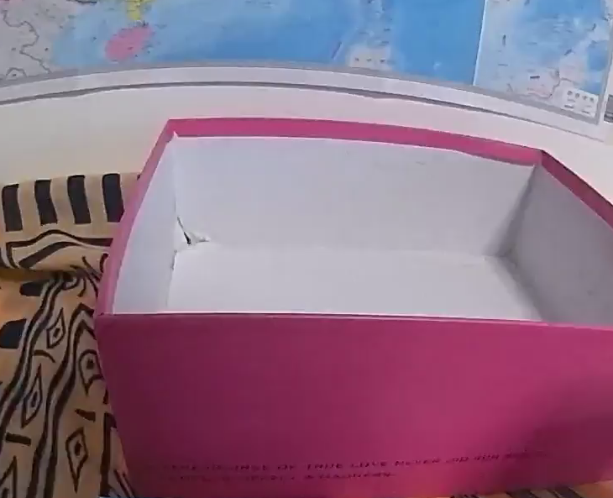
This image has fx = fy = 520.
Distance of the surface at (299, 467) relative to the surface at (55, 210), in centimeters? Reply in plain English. The surface at (55, 210) and the surface at (299, 467) are 30.1 centimetres apart.
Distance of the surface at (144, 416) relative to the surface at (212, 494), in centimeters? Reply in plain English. The surface at (212, 494) and the surface at (144, 416) are 5.5 centimetres apart.
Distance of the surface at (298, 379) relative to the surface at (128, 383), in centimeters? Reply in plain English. The surface at (128, 383) and the surface at (298, 379) are 5.8 centimetres apart.
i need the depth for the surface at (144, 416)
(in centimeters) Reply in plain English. From the look of it, the surface at (144, 416) is 17.0 centimetres from the camera.
